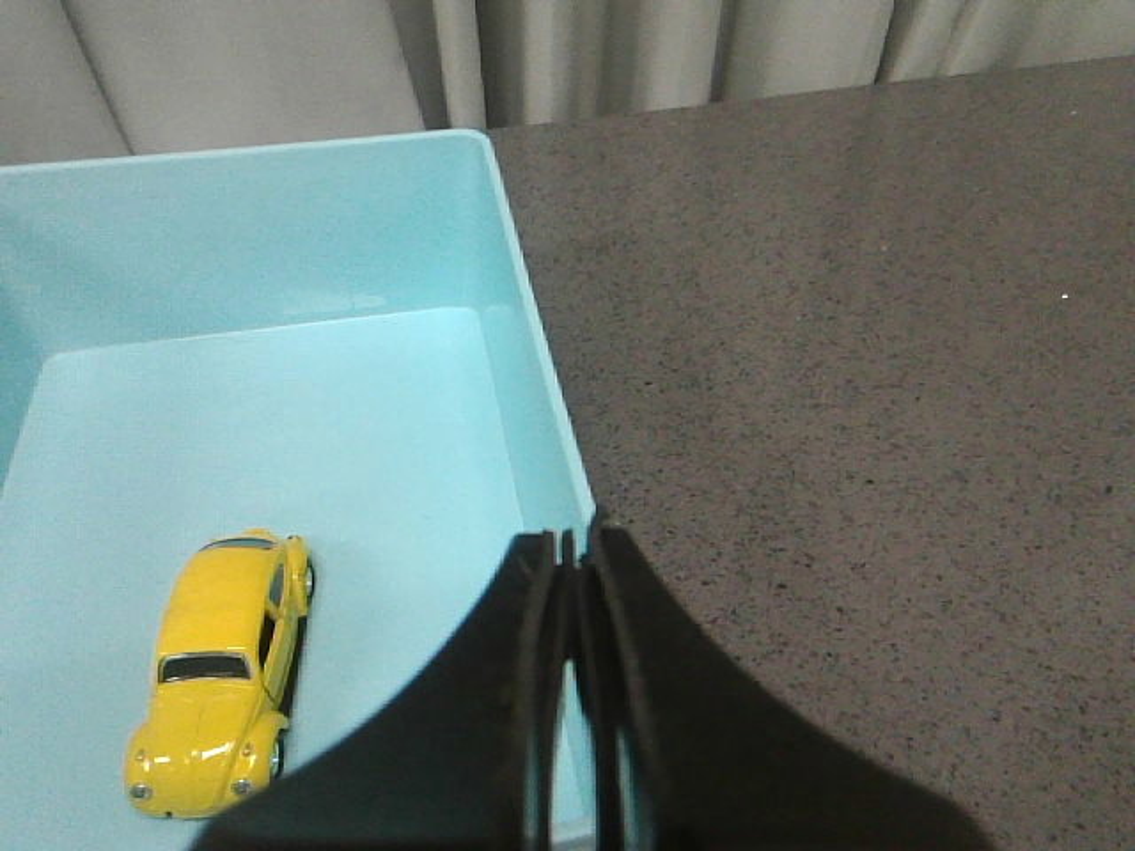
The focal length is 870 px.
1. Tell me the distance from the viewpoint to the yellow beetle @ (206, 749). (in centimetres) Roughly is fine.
Approximately 27 centimetres
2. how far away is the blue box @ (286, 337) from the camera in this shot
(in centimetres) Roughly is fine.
Approximately 45 centimetres
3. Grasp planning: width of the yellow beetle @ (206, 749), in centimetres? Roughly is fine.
Approximately 4 centimetres
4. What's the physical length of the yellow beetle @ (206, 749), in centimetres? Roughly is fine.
Approximately 10 centimetres
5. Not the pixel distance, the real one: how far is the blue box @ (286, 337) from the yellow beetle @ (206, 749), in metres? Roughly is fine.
Approximately 0.23 metres
